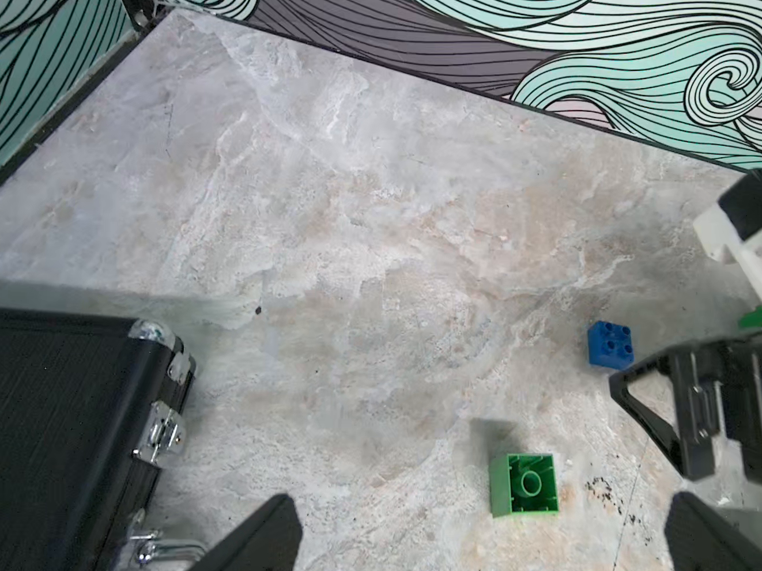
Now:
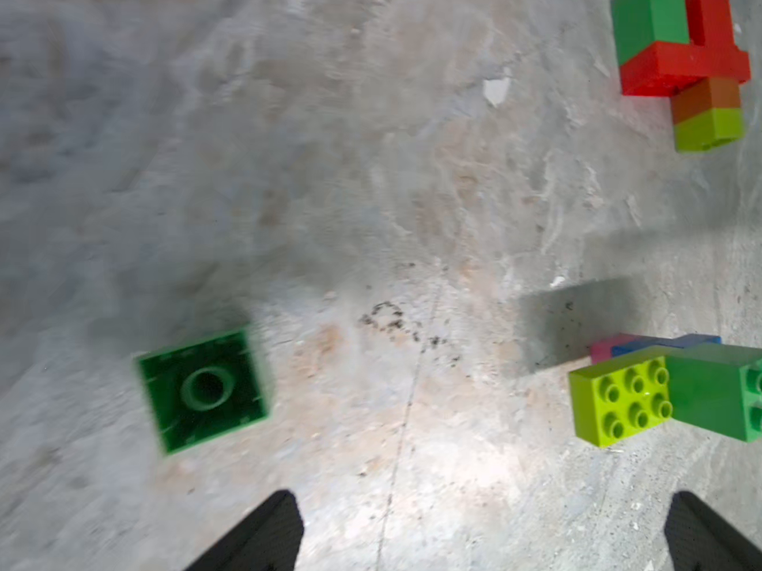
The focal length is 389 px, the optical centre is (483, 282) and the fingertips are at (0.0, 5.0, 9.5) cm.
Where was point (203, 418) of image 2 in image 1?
[524, 502]
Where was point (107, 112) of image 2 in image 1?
[484, 342]
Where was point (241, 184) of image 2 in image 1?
[532, 386]
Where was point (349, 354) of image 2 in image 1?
[577, 507]
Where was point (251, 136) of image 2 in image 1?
[539, 363]
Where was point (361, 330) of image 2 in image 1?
[585, 493]
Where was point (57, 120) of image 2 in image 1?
[466, 343]
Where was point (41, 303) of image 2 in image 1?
[440, 425]
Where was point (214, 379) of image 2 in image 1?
[534, 479]
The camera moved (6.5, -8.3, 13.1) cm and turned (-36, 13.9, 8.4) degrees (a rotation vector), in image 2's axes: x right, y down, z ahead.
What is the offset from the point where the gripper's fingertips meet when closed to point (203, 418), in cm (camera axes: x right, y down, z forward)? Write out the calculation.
In image 1: (524, 502)
Lens distortion: small
Without the rotation = (524, 502) rotated by (36, -13.9, -8.4) degrees = (438, 237)
Parallax in x = 438 − 203 = 235 px
Pixels from centre = 438 − 483 = -45 px
Depth = (focal length × move right − pixels from centre × move ahead) / parallax = (389 × 6.5 − (-45) × 13.1) / 235 = (2528.5 − (-589.5)) / 235 = 3118 / 235 = 13.3 cm
Right of the camera ≈ -9.6 cm
Down from the camera ≈ 4.4 cm
Offset = (right, down, depth) − fingertips = (-9.6, 4.4, 13.3) − (0.0, 5.0, 9.5) = (-9.6, -0.6, 3.8) cm
Would closing now pinch that exact spot? no
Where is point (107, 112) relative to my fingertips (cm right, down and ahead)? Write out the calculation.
In image 1: (484, 342)
Lens distortion: small
Without the rotation = (484, 342) rotated by (36, -13.9, -8.4) degrees = (369, 86)
Parallax in x = 369 − 107 = 262 px
Pixels from centre = 369 − 483 = -114 px
Depth = (focal length × move right − pixels from centre × move ahead) / parallax = (389 × 6.5 − (-114) × 13.1) / 262 = (2528.5 − (-1493.4)) / 262 = 4021.9 / 262 = 15.4 cm
Right of the camera ≈ -14.9 cm
Down from the camera ≈ -6.3 cm
Offset = (right, down, depth) − fingertips = (-14.9, -6.3, 15.4) − (0.0, 5.0, 9.5) = (-14.9, -11.3, 5.9) cm
Would closing now pinch that exact spot? no
